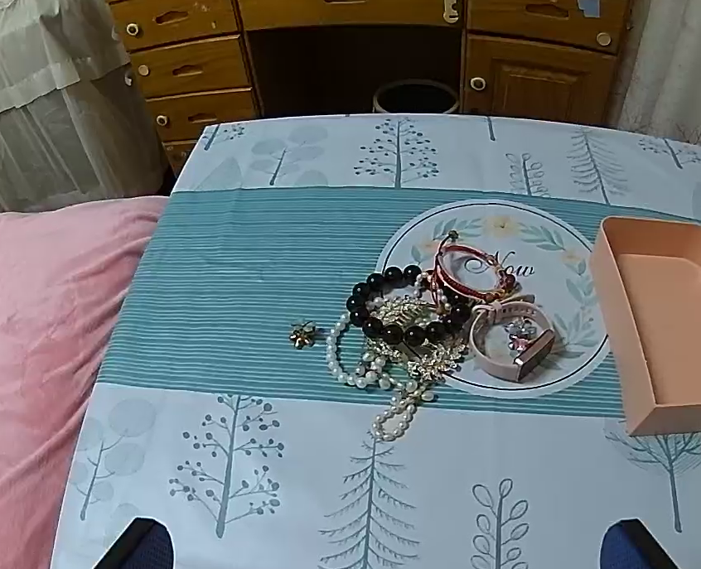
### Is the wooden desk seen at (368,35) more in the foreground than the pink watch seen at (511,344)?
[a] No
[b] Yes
a

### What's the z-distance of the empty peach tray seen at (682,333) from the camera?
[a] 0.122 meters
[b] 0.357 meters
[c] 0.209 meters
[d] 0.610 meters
b

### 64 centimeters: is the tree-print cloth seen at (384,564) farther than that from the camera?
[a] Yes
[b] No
b

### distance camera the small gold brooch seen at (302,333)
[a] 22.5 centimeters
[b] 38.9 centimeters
b

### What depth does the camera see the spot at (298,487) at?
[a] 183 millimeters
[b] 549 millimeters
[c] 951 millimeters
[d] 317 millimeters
d

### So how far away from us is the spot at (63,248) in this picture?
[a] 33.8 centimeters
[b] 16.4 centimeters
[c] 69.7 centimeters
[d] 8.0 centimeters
c

